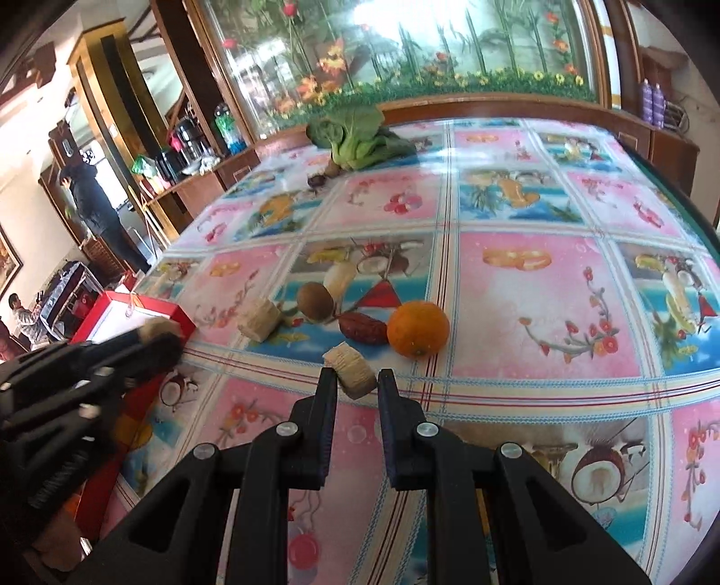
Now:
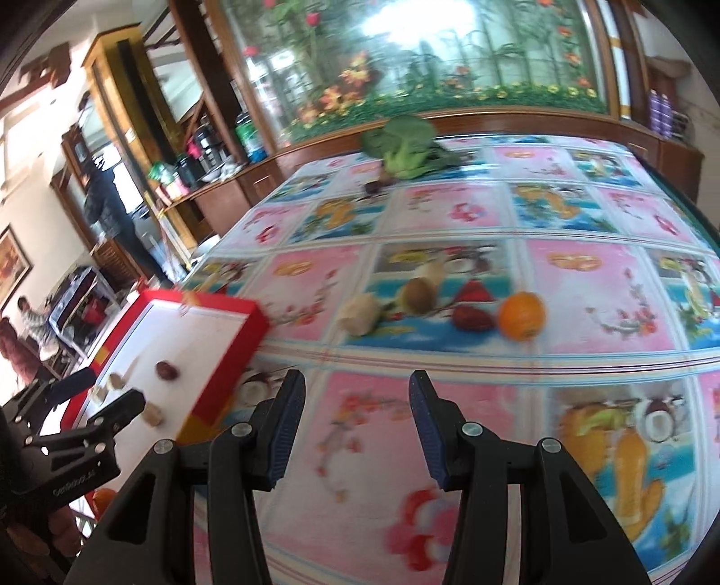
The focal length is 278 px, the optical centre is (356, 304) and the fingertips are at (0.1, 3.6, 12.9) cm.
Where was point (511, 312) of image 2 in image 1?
[396, 323]
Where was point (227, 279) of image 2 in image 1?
[174, 279]
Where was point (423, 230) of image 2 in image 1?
[349, 225]
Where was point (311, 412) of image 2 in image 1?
[205, 416]
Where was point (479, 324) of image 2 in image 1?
[368, 336]
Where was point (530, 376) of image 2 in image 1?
[420, 403]
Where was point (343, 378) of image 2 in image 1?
[236, 385]
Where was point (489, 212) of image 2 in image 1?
[427, 202]
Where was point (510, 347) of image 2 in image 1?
[404, 365]
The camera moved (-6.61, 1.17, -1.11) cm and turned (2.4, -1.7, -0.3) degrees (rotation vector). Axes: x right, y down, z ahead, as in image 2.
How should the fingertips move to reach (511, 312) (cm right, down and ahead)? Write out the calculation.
Same point in image 1: (396, 323)
Lens distortion: too large to triangulate
Depth ≈ 14.3 cm
Right of the camera ≈ 8.9 cm
Down from the camera ≈ 0.5 cm
Offset = (right, down, depth) − fingertips = (8.9, 0.5, 14.3) − (0.1, 3.6, 12.9) = (8.8, -3.1, 1.4) cm
Is that point where the fingertips would close? no
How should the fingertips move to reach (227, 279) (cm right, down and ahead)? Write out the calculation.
Same point in image 1: (174, 279)
Lens distortion: too large to triangulate
Depth ≈ 32.9 cm
Right of the camera ≈ -16.6 cm
Down from the camera ≈ -3.2 cm
Offset = (right, down, depth) − fingertips = (-16.6, -3.2, 32.9) − (0.1, 3.6, 12.9) = (-16.7, -6.8, 20.0) cm
Is that point where the fingertips would close? no
